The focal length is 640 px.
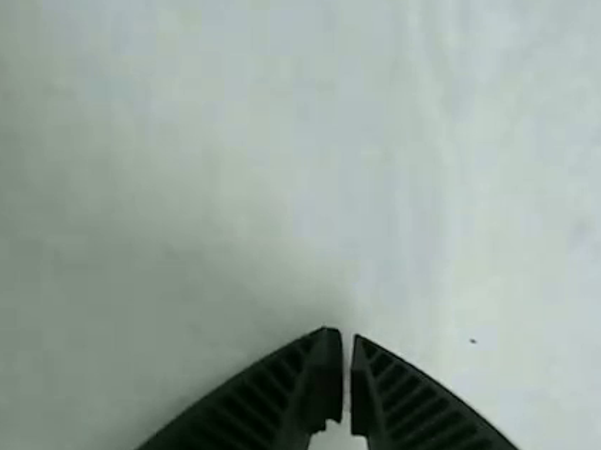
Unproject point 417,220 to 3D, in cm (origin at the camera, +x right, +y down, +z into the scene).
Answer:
(2.3, -0.1, 12.9)

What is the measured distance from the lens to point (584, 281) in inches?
5.17

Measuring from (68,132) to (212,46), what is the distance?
31 mm

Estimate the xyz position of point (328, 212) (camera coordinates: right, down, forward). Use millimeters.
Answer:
(6, -3, 128)

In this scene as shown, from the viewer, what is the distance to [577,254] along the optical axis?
131mm

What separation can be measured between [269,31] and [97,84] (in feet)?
0.11

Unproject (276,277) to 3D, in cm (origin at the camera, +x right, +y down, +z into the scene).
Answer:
(-0.5, 1.0, 12.9)

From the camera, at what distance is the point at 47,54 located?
0.12 metres

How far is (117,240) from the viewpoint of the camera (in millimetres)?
127

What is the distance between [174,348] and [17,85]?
56 millimetres

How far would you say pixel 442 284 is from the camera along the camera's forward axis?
13.0cm

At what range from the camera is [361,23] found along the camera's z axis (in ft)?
0.41

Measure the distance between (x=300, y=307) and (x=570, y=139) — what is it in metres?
0.07

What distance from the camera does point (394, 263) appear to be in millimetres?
129

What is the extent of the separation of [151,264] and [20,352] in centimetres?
3.0

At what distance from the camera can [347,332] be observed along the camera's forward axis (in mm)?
130

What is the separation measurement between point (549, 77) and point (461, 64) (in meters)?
0.02

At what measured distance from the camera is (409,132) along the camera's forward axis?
127 millimetres
